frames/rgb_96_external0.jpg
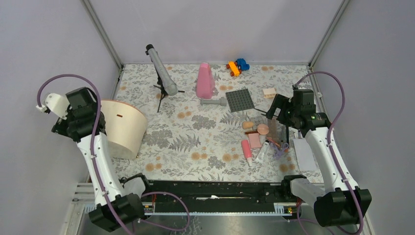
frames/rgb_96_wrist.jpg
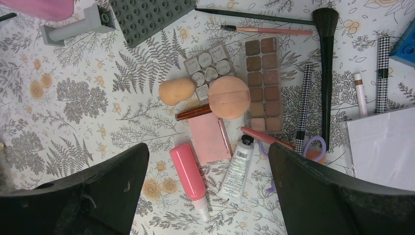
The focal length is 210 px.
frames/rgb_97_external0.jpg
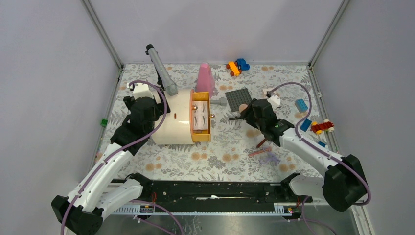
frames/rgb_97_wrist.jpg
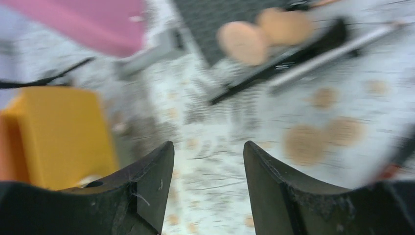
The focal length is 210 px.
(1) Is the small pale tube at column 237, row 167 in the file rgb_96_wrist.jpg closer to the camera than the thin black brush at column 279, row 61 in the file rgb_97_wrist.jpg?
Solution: no
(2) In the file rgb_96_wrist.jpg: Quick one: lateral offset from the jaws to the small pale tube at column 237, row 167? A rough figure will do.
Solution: 0.04 m to the right
